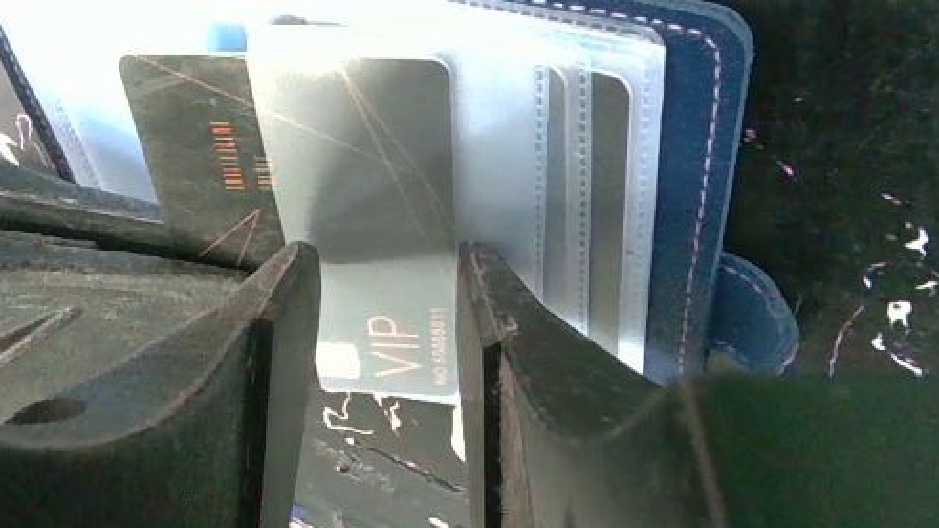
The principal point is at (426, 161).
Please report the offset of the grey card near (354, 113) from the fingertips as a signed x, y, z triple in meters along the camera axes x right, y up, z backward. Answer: (-0.004, 0.026, 0.011)
